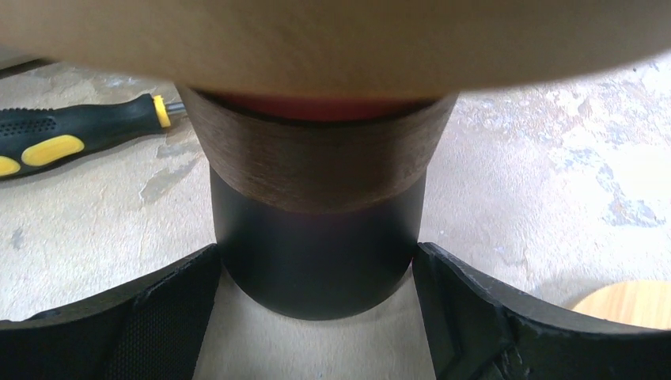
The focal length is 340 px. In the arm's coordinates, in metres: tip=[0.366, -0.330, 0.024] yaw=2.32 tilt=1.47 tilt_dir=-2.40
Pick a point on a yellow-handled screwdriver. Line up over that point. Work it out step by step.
Yellow-handled screwdriver: at (47, 136)
Spot straight below the gripper: (322, 257)
Gap right in the picture ≈ -0.129 m
Gap up in the picture ≈ 0.046 m
Picture right, in the arm's axes = (cos(yaw), sin(yaw)) = (cos(2.32), sin(2.32)) = (-0.681, 0.732)
Picture up, in the arm's axes = (-sin(yaw), cos(yaw)) = (-0.732, -0.681)
Move = gap right * picture right + gap up * picture up = -0.129 * (-0.681, 0.732) + 0.046 * (-0.732, -0.681) = (0.054, -0.126) m
Goal = tip + move = (0.366, -0.330) + (0.054, -0.126) = (0.420, -0.456) m
Distance to move = sqrt(0.054^2 + (-0.126)^2) = 0.137 m
Lined up before the move (within 0.02 m)? 0.137 >= 0.02, so no
